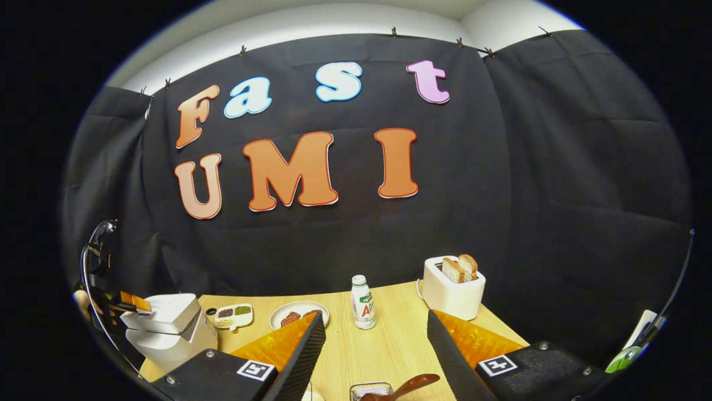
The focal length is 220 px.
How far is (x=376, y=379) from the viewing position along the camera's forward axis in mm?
293

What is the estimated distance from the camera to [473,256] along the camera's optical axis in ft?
2.820

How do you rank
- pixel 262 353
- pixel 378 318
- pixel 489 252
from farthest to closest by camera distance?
1. pixel 489 252
2. pixel 378 318
3. pixel 262 353

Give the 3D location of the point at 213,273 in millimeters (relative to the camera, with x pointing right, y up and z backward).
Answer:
(-734, -389, -845)

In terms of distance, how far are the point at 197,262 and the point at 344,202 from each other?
857mm

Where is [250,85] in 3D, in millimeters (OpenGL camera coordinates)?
(-470, 584, -728)

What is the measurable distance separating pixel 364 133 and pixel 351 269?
24.32 inches

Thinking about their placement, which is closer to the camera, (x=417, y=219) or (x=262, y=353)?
(x=262, y=353)

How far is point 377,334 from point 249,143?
0.880 meters

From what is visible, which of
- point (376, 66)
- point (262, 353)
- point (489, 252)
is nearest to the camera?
point (262, 353)

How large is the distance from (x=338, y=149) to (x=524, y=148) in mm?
818

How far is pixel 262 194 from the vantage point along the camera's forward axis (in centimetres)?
79.4

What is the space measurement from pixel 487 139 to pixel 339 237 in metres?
0.836

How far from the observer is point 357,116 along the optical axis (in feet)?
2.544

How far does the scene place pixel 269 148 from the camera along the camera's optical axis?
2.531 feet

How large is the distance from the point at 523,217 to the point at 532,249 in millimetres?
167

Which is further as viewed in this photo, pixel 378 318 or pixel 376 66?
pixel 376 66

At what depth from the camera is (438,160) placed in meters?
0.814

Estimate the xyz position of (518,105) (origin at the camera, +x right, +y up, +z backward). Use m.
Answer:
(0.743, 0.541, -0.696)

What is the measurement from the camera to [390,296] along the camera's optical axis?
0.657m

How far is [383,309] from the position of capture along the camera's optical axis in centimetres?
58.5

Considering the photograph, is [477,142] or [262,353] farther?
[477,142]

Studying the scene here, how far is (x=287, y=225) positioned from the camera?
0.815 m
